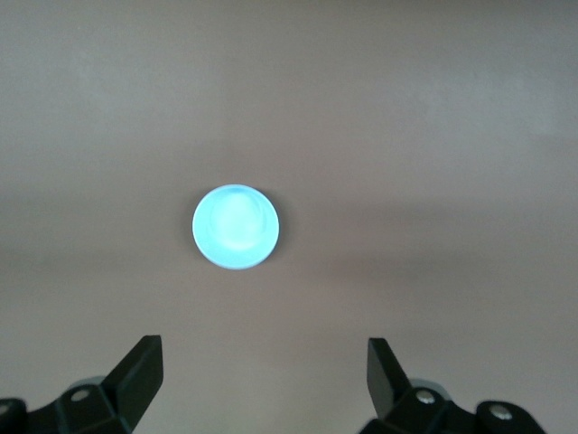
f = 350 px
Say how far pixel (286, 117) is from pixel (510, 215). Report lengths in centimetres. Roughly 38.4 cm.
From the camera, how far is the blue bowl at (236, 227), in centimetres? Roughly 52.7 cm.
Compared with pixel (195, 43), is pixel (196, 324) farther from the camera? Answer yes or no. Yes.
